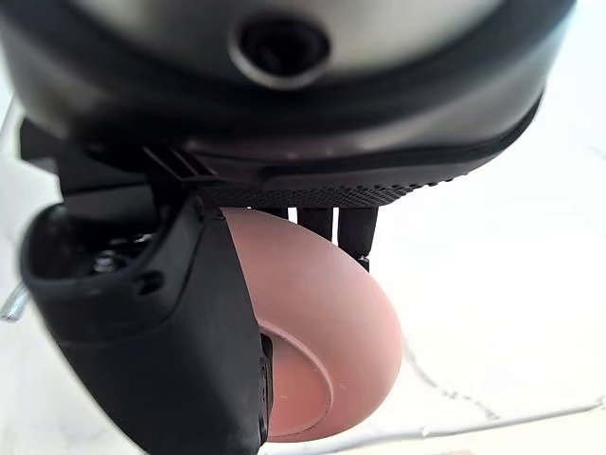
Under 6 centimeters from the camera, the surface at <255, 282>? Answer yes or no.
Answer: no
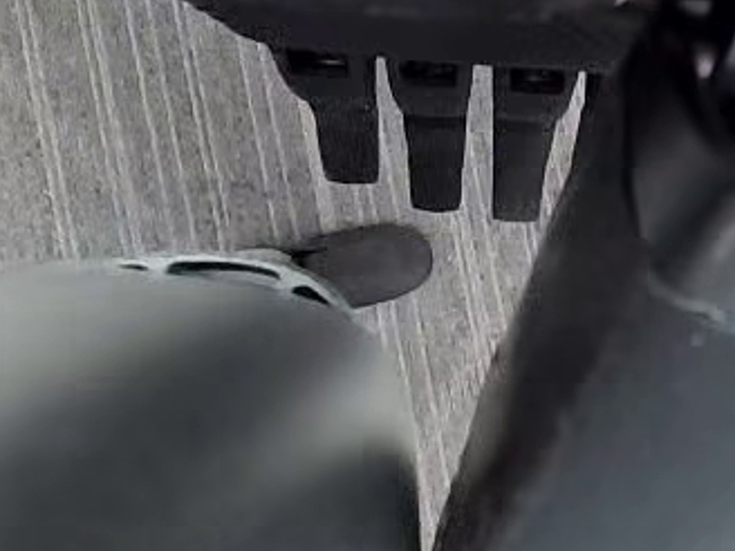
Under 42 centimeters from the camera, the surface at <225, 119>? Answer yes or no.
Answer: no
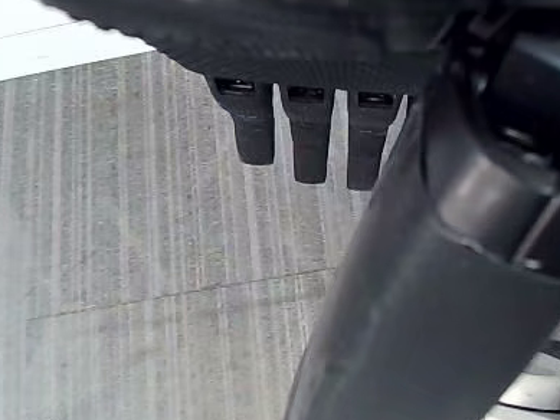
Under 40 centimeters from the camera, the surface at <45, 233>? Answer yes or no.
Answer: no
